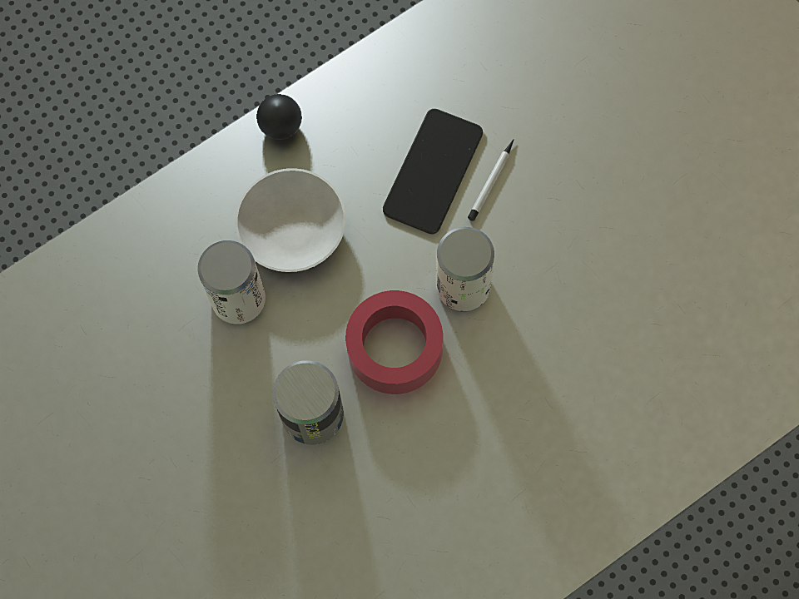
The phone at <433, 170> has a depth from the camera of 6 feet.
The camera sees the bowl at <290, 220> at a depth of 6 feet.
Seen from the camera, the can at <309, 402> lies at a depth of 6 feet.
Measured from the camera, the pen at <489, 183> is 6 feet away.
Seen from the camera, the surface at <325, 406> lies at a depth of 6 feet.
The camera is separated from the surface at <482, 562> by 6 feet.
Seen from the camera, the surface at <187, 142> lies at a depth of 9 feet.
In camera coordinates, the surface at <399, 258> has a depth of 6 feet.
